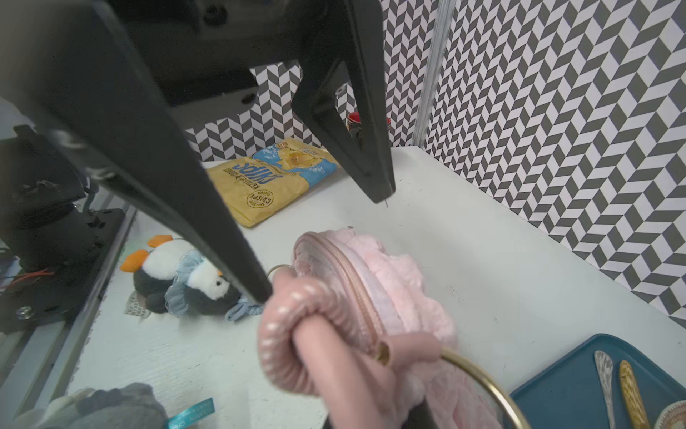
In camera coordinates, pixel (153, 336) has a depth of 249 mm.
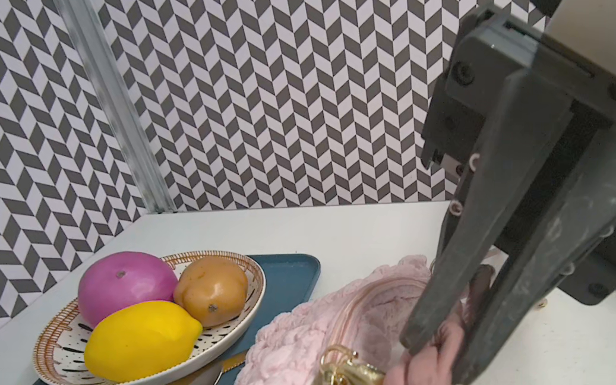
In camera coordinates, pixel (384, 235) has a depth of 518 mm.
